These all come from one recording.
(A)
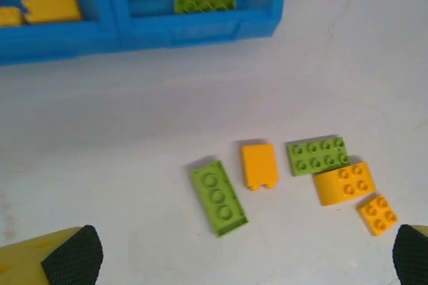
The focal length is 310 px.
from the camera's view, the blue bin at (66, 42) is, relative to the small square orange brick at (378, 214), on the left.
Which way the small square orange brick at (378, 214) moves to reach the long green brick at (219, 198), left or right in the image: left.
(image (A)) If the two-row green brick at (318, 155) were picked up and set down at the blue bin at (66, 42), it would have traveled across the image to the left.
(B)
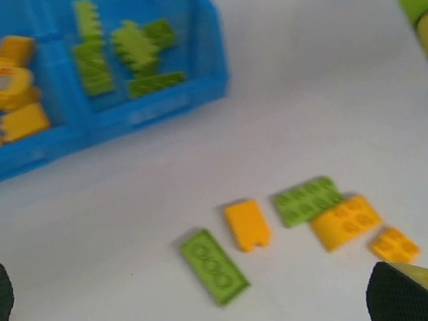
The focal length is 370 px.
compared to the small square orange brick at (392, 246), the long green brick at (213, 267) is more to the left in this shot.
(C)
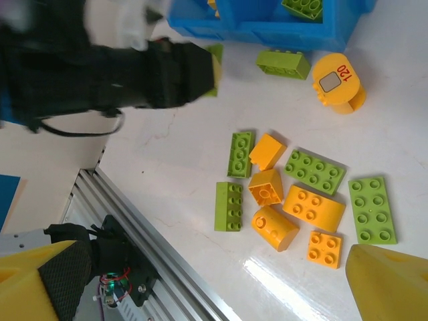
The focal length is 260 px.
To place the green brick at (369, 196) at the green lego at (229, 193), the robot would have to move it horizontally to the left in the image.
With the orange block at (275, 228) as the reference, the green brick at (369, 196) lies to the right in the picture.
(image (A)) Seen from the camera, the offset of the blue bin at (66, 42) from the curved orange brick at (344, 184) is 24.9 cm left, 12.8 cm up and 5.0 cm back.
